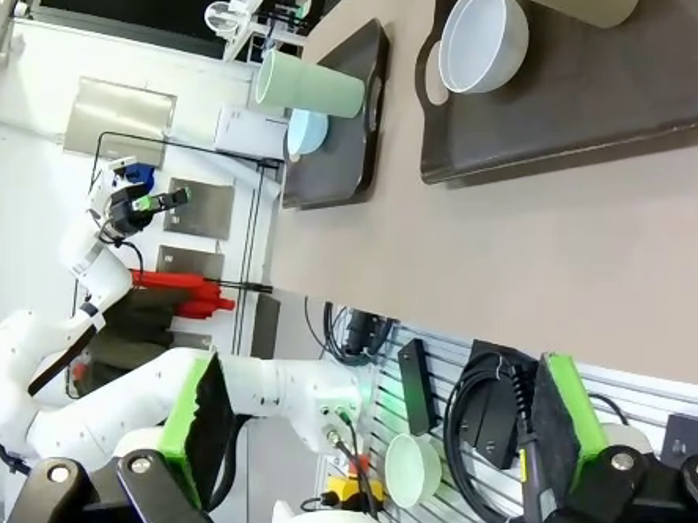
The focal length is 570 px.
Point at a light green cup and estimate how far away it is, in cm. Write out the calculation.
Pixel: (294, 84)
Edge pixels: (306, 108), (314, 63)
Span in pixels = sqrt((314 - 306)^2 + (108 - 63)^2) = 46 px
True span: about 7.0 cm
Depth = focal length * true span / span in pixels = 570 * 7.0 / 46 = 86.7 cm
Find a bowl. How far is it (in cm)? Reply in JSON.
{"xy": [486, 19], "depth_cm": 55.5}
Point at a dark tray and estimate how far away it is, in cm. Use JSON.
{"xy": [646, 79], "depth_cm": 39.1}
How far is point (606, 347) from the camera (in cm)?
39.7
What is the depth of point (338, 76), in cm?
86.7
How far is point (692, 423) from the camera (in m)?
0.430
